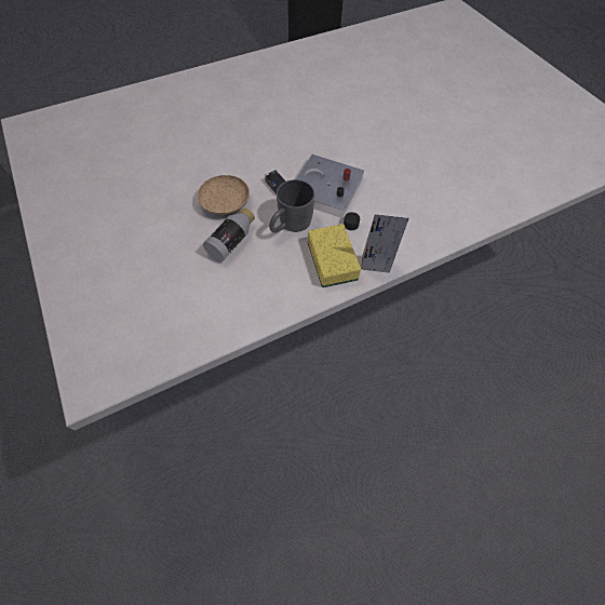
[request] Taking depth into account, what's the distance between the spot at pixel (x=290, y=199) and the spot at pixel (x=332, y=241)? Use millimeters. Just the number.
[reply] 136
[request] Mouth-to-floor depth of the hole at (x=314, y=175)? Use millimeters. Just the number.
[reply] 7
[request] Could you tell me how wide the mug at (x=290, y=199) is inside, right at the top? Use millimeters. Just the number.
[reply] 66
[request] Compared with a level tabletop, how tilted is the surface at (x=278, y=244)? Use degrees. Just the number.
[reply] 0
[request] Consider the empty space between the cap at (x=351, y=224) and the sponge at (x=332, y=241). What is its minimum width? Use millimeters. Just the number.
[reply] 20
